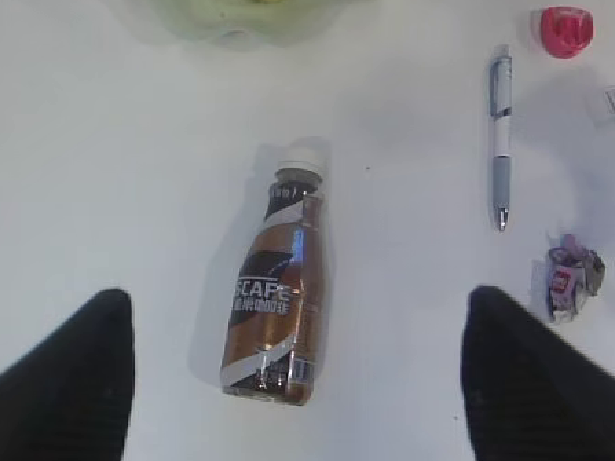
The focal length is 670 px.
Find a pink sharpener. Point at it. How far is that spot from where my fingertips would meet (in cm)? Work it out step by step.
Where the fingertips would meet: at (298, 336), depth ~ 12.0 cm
Pink sharpener: at (567, 28), depth ~ 53.3 cm
Ahead = object depth - fingertip depth = 53.3 - 12.0 = 41.3 cm
Right of the fingertips ~ 21.8 cm
Down from the fingertips ~ -13.3 cm
Distance = sqrt(ahead**2 + right**2 + down**2) = sqrt(41.3**2 + 21.8**2 + (-13.3)**2) = 48.6 cm
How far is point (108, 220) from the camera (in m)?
0.470
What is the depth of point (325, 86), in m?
0.517
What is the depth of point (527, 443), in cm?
9.2
